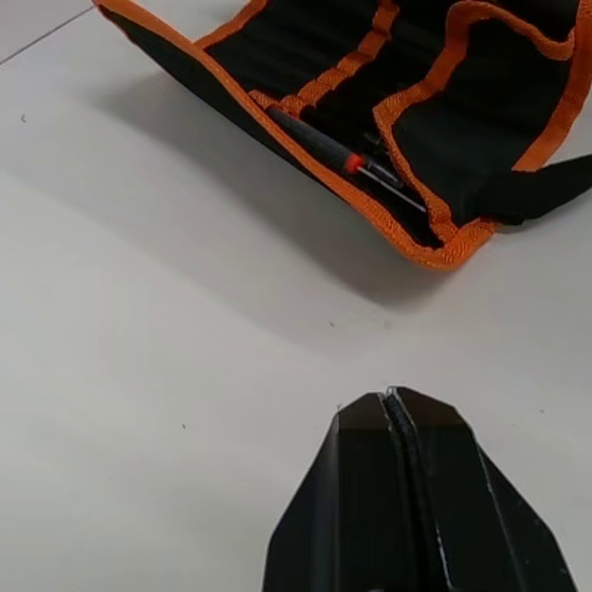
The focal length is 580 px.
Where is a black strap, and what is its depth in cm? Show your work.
Pixel: (536, 183)
Edge pixels: (536, 170), (545, 214)
Apparent size = √((545 − 536)² + (214 − 170)²) = 45 px
Physical size ≈ 1.7 cm
Depth = focal length × physical size / apparent size = 580 × 1.7 / 45 = 21.9 cm
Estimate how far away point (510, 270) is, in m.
0.203
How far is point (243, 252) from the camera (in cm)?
20.4
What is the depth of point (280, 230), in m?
0.210
